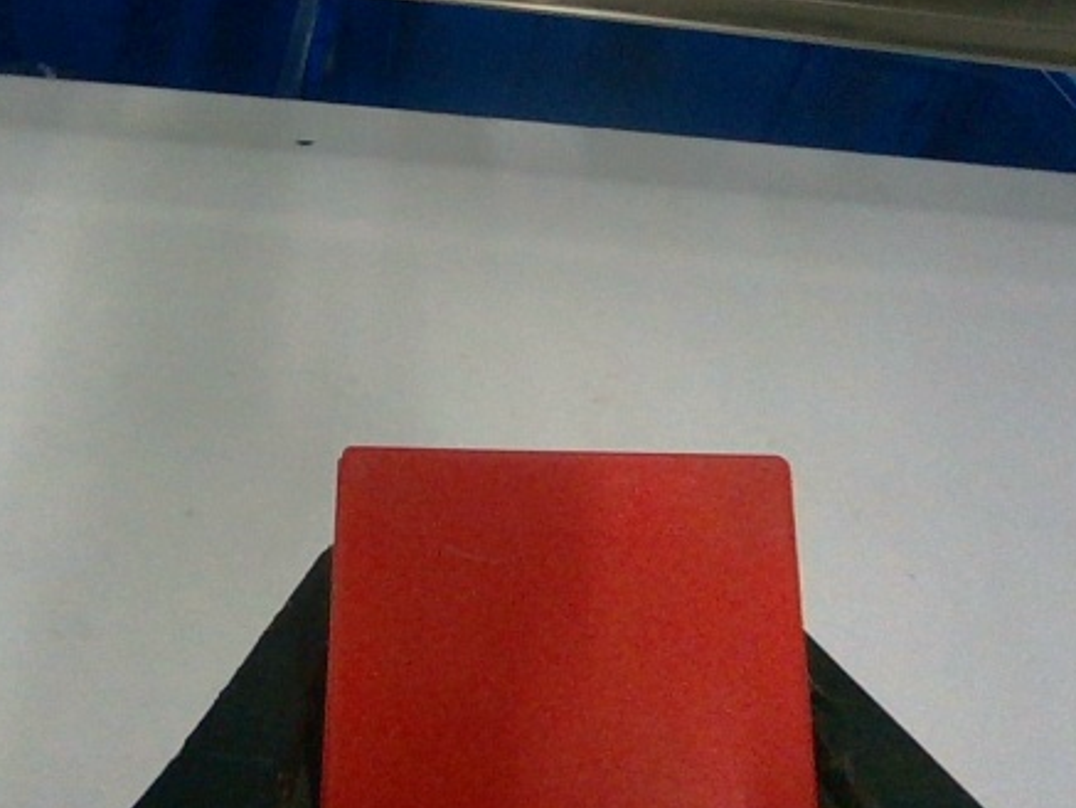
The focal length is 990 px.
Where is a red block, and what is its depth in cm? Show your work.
Position in the image: (572, 745)
Edge pixels: (328, 692), (806, 692)
Span in the image = 806 − 328 = 478 px
Real span ≈ 3.6 cm
Depth = focal length × real span / span in the image = 990 × 3.6 / 478 = 7.5 cm
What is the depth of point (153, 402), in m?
0.337
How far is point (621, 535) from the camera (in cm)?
7.5
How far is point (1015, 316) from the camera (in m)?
0.416
